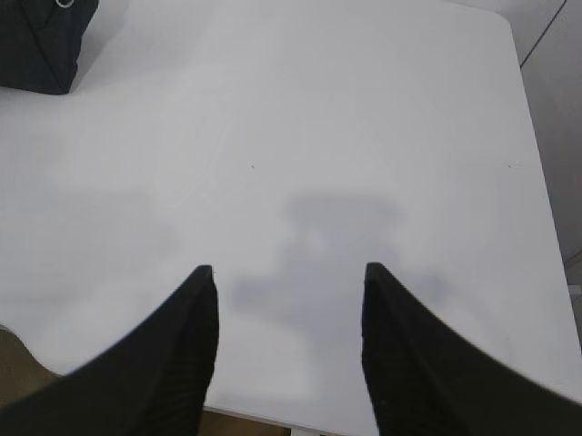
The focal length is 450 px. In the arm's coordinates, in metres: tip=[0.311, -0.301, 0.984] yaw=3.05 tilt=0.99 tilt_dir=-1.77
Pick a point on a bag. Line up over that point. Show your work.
Bag: pixel (41, 31)
Spot straight below the gripper: (232, 408)
Gap right in the image ≈ -0.182 m
Gap up in the image ≈ 0.293 m
Image right, in the arm's axes = (cos(yaw), sin(yaw)) = (cos(3.05), sin(3.05)) = (-0.996, 0.091)
Image up, in the arm's axes = (-sin(yaw), cos(yaw)) = (-0.091, -0.996)
Move = gap right · image right + gap up · image up = -0.182 · (-0.996, 0.091) + 0.293 · (-0.091, -0.996) = (0.155, -0.308) m
New position = tip + move = (0.311, -0.301) + (0.155, -0.308) = (0.466, -0.609) m
Distance to move = √(0.155² + (-0.308)²) = 0.345 m
Already lined up (within 0.02 m)? 0.345 ≥ 0.02, so no
